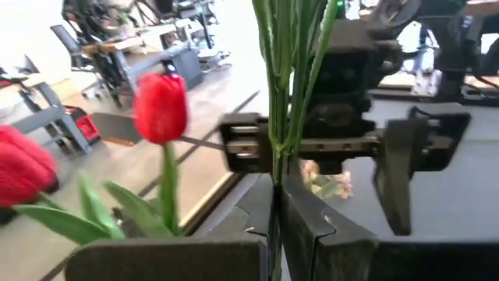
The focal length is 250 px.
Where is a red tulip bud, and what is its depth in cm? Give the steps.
Location: (160, 102)
Edges: (160, 74), (160, 144)
Apparent size = 144 - 74 = 70 px
Actual size ≈ 4.4 cm
Depth = focal length · actual size / apparent size = 250 · 4.4 / 70 = 15.7 cm
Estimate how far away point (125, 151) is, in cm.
248.4
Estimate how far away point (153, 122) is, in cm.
15.7
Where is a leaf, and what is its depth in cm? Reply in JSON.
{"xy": [79, 229], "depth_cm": 18.2}
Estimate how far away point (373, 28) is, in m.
0.188
